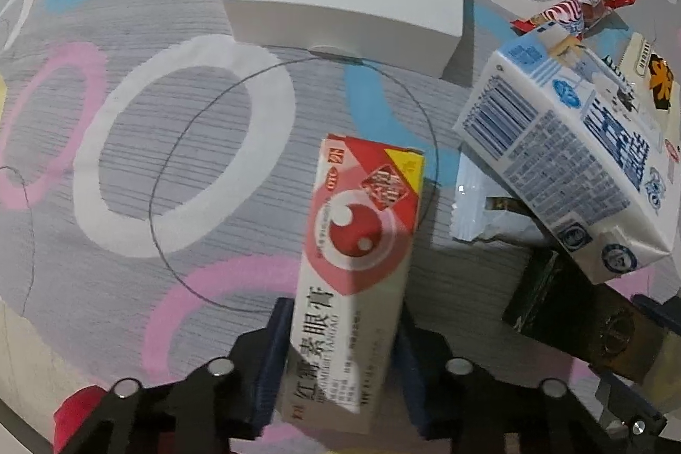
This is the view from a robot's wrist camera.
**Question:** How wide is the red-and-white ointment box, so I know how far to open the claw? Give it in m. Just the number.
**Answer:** 0.033

